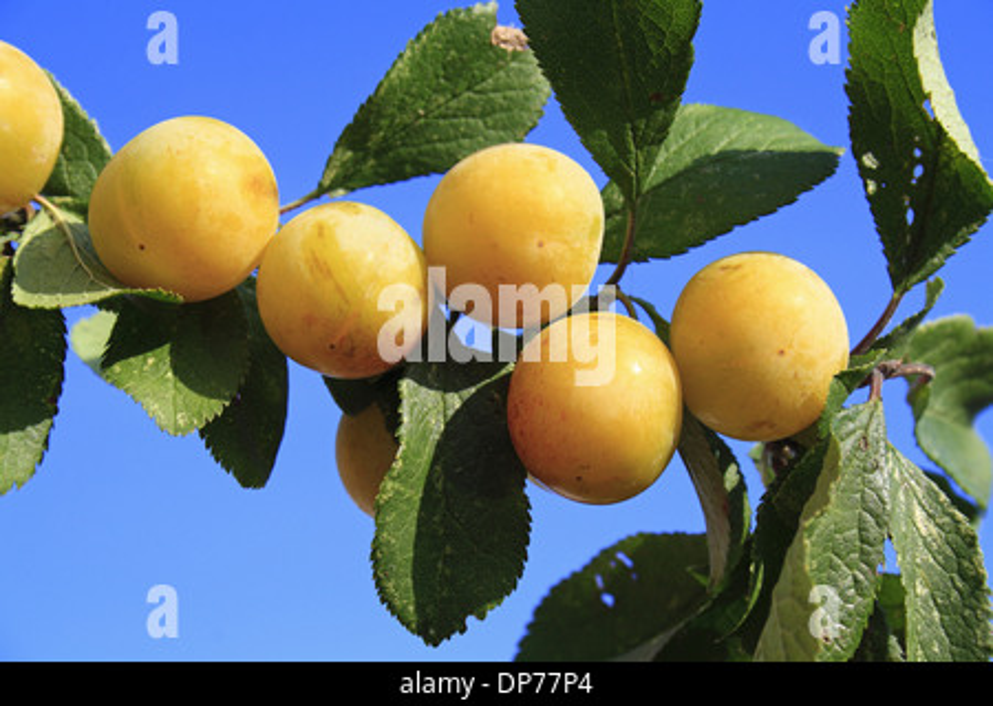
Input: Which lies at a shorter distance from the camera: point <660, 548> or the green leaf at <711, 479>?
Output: green leaf at <711, 479>
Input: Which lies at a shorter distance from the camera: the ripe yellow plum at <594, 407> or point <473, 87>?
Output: ripe yellow plum at <594, 407>
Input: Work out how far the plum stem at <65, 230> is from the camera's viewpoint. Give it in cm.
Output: 26.0
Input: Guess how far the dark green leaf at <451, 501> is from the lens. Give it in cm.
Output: 24.1
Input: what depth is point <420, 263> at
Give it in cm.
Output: 24.8
